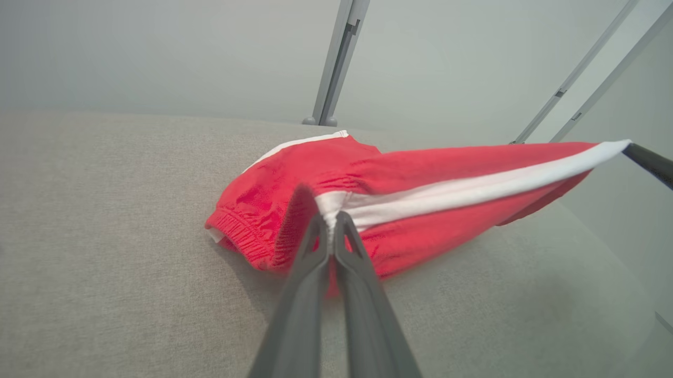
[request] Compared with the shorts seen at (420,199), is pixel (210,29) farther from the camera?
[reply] Yep.
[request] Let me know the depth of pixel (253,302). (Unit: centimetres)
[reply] Approximately 20.5 centimetres.
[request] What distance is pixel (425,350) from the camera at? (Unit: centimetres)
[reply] Approximately 22.3 centimetres.
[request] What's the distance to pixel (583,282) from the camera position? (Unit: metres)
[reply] Approximately 0.358 metres.
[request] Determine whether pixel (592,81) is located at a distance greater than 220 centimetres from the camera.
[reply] Nope.
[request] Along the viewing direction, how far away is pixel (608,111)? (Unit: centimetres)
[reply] Approximately 91.7 centimetres.
